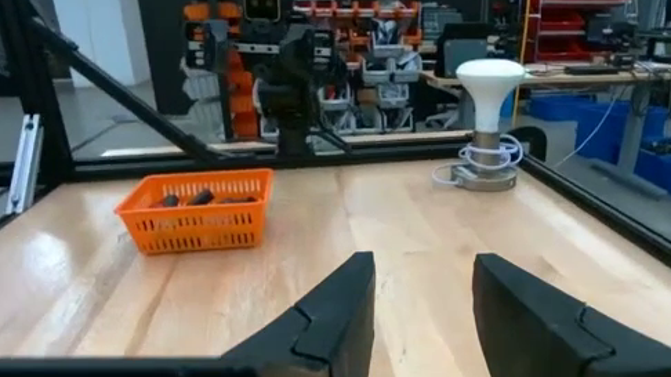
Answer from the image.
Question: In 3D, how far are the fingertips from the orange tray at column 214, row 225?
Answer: 400 mm

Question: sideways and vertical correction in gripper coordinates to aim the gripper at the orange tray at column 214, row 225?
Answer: 182 mm left, 143 mm down

